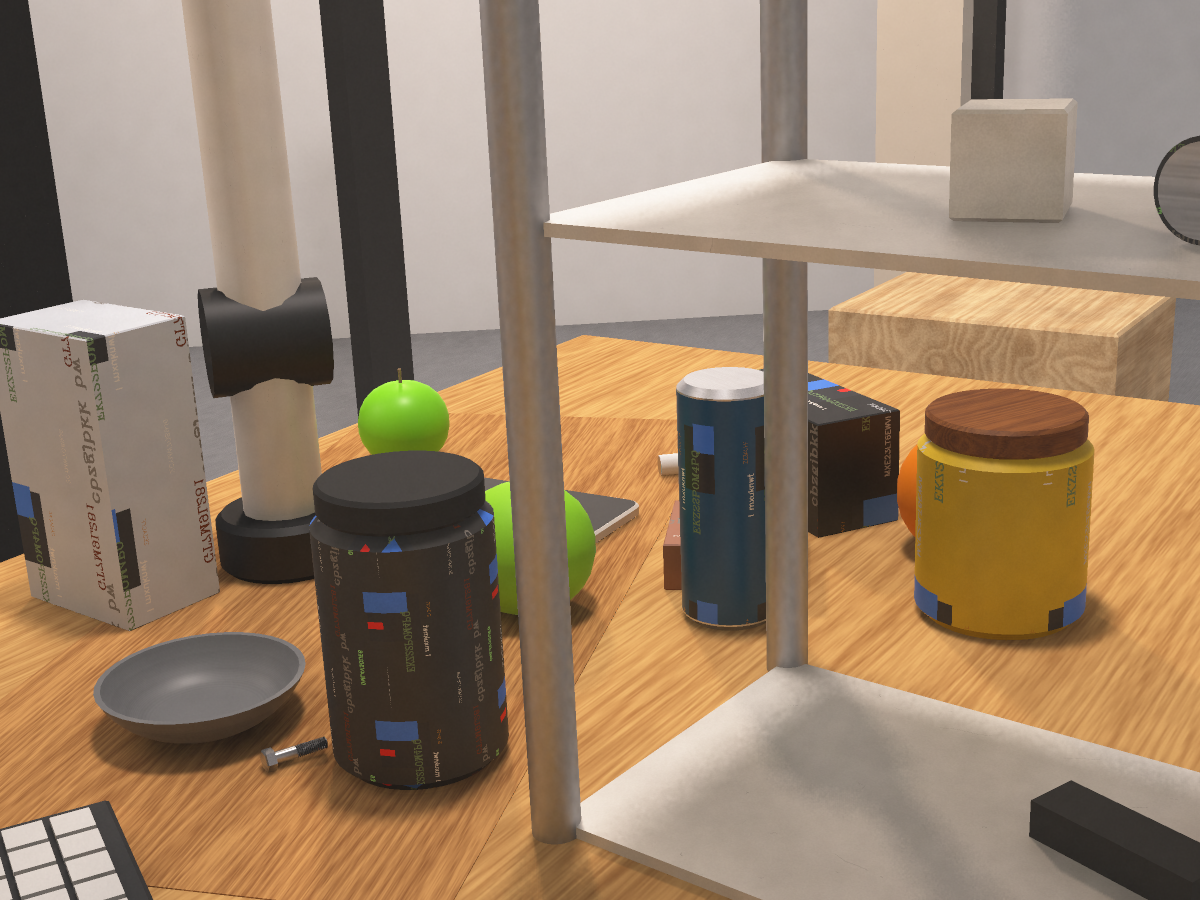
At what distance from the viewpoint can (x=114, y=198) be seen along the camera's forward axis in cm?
420.7

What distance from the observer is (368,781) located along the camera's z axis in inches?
26.85

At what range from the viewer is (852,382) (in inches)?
50.63

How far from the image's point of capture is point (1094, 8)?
424.5 cm

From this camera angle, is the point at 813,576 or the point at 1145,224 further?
the point at 813,576

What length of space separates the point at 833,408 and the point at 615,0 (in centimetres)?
339.9

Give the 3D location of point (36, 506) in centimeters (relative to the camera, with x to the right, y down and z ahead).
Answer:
(-32.1, 3.2, 88.2)

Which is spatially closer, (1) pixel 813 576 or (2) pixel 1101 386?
(1) pixel 813 576

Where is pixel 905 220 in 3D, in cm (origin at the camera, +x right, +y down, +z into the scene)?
(10.5, -7.9, 53.4)

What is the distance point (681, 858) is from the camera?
0.614m

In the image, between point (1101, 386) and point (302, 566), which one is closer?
point (302, 566)

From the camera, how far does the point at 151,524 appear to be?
0.860 metres

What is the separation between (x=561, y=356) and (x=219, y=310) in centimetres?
56.5

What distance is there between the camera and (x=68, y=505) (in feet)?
2.827

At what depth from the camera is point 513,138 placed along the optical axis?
1.801 ft

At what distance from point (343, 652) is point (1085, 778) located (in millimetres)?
321

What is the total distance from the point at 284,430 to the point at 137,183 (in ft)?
11.606
